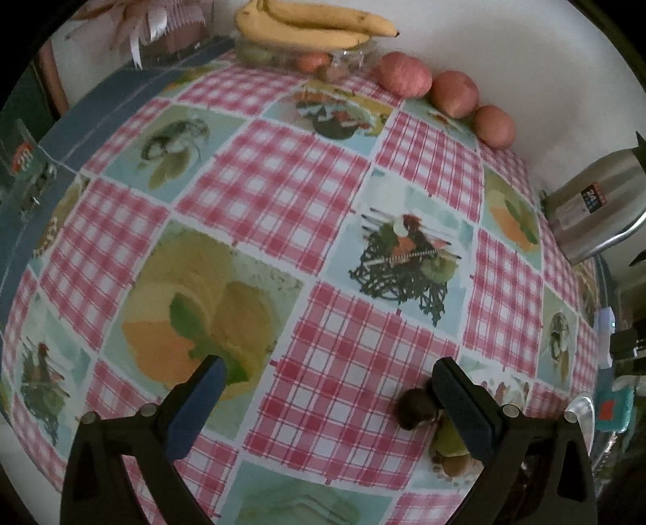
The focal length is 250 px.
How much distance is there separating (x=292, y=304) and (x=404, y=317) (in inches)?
3.09

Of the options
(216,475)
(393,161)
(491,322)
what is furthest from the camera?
(393,161)

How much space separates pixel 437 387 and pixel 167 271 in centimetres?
17.5

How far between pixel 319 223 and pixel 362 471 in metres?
0.179

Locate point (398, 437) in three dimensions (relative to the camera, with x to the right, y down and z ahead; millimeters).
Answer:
(50, 106, 144)

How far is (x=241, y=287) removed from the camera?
15.3cm

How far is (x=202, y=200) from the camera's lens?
0.163 meters

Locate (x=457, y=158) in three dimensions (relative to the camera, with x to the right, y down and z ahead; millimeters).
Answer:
(153, -147, 235)

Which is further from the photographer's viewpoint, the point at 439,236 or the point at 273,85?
the point at 273,85

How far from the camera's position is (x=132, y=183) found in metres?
0.154

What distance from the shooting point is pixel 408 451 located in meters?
0.141

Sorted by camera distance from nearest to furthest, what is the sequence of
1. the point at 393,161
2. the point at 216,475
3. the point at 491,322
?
the point at 216,475
the point at 491,322
the point at 393,161

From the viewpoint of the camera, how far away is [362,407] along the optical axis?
0.146 m

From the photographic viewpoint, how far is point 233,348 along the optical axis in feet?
0.464

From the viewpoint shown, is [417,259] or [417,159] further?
[417,159]

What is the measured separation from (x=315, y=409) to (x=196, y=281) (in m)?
0.112

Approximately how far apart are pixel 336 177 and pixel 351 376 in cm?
15.2

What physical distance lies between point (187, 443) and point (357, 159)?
230mm

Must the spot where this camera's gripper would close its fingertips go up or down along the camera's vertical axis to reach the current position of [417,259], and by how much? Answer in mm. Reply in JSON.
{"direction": "up", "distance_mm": 55}

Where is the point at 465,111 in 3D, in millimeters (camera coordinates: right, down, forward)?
(198, -248, 250)

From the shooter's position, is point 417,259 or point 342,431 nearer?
point 342,431

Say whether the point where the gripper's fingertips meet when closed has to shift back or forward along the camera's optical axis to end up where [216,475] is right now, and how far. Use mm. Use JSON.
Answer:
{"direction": "back", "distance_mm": 18}

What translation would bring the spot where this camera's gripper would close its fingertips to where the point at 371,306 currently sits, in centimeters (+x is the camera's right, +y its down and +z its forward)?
(3.0, -2.0, 3.5)

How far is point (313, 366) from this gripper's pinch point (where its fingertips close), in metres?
0.025

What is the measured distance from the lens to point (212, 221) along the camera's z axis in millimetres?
161

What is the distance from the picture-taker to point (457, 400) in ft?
0.260

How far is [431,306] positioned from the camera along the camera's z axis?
0.175 meters
